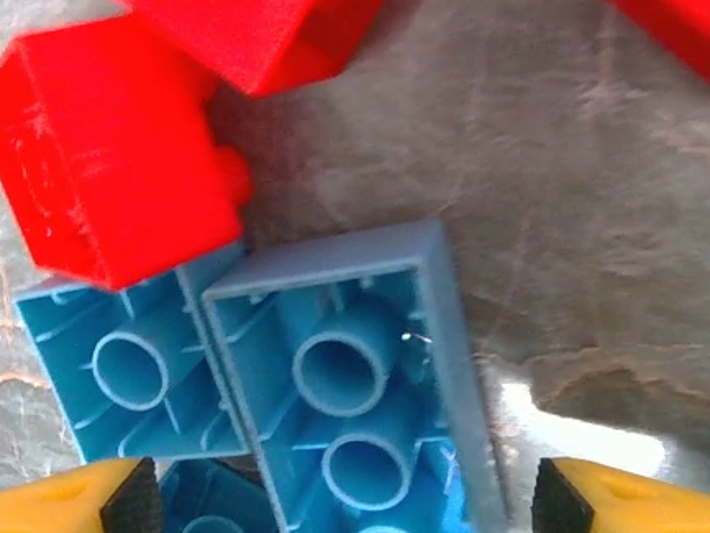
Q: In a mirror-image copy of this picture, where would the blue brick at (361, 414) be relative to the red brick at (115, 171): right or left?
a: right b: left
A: b: left
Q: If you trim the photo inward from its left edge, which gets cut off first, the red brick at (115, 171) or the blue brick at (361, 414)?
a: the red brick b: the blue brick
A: a: the red brick
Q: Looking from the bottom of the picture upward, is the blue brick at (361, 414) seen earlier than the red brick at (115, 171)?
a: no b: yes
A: b: yes
